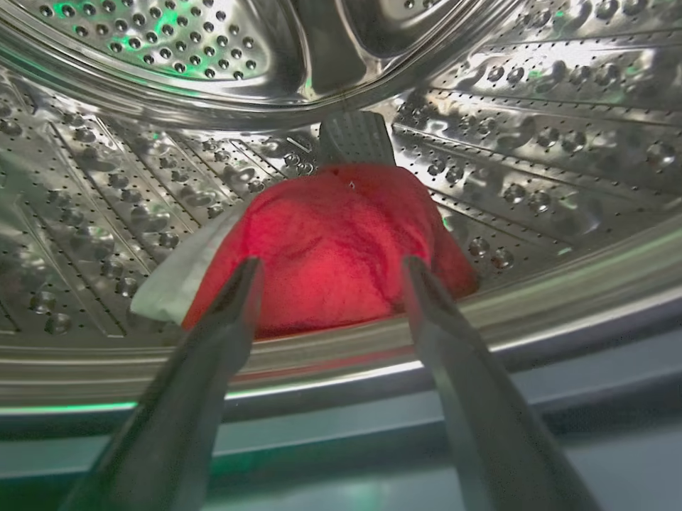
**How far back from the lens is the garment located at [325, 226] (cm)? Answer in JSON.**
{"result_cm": 14.6}

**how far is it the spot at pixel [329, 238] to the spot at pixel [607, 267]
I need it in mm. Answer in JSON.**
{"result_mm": 105}

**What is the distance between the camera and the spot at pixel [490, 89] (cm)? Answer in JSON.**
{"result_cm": 30.1}

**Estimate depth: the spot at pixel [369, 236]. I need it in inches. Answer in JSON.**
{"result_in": 5.7}

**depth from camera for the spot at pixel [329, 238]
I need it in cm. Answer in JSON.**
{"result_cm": 14.3}

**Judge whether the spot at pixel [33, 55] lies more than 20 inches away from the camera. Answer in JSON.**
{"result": false}

